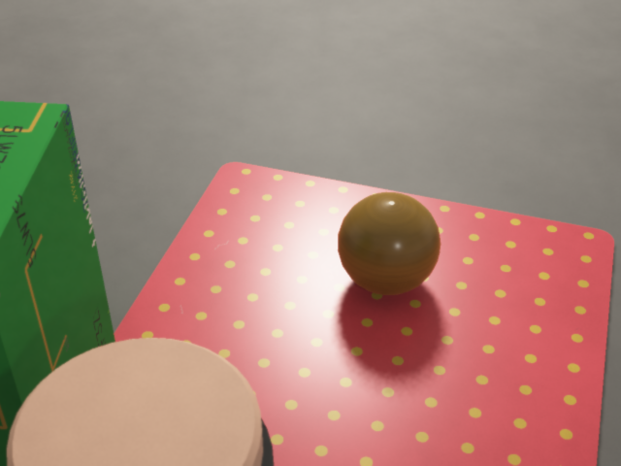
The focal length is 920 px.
**Question:** What's the depth of point (164, 336) in this frame (millimeters)? Use a full sentence.
**Answer:** Measured from the camera, point (164, 336) is 490mm away.

**Question:** Give me the depth of point (262, 262). (in millimeters) Use a full sentence.
**Answer:** From the lens, point (262, 262) is about 535mm away.

**Question:** Tell me the distance from the viewpoint to the ball at pixel (388, 243). (in millimeters) Use a full sentence.
**Answer:** Along the camera's viewing axis, the ball at pixel (388, 243) is 476mm out.

**Question:** What's the z-distance of point (166, 233) from the camera (millimeters)? Use a full sentence.
**Answer:** The distance between the camera and point (166, 233) comes out to 558mm.

**Question:** Please compute the straight-line distance between the ball at pixel (388, 243) and point (586, 91). (in millimeters) Use a full sentence.
**Answer:** The ball at pixel (388, 243) and point (586, 91) sit about 288mm from each other.

